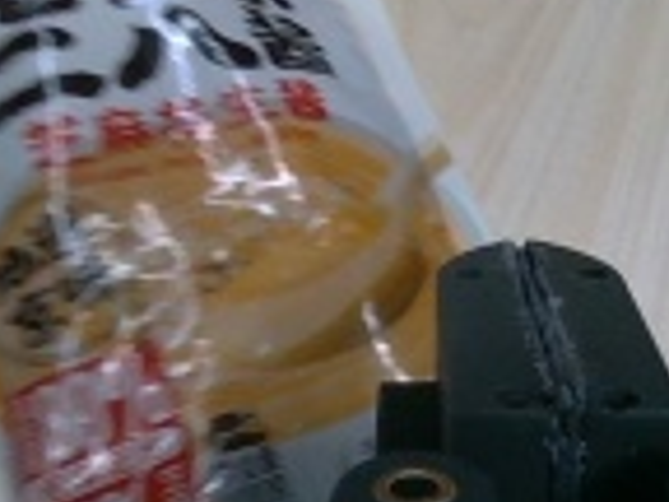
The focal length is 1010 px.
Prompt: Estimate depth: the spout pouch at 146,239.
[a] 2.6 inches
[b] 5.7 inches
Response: b

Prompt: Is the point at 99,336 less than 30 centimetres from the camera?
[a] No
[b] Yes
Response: b

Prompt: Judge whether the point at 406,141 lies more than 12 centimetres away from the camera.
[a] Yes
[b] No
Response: a

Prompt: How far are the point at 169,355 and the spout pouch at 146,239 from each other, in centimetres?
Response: 1.8 centimetres.

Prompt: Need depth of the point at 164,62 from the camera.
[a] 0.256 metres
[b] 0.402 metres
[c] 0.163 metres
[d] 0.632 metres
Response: c

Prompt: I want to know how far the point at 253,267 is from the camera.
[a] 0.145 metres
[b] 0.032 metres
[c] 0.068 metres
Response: a

